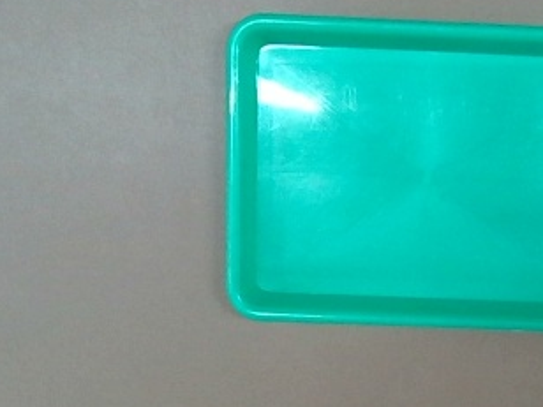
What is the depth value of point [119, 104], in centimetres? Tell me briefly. Point [119, 104] is at a depth of 62.0 centimetres.
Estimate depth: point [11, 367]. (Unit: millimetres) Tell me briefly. Point [11, 367] sits 659 millimetres from the camera.
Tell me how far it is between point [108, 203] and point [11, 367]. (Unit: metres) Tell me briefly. A straight line from point [108, 203] to point [11, 367] would be 0.179 metres long.
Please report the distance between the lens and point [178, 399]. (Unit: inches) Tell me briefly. Point [178, 399] appears at a camera distance of 25.1 inches.
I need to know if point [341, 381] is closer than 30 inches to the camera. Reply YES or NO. YES.
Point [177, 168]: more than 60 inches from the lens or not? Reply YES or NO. NO.
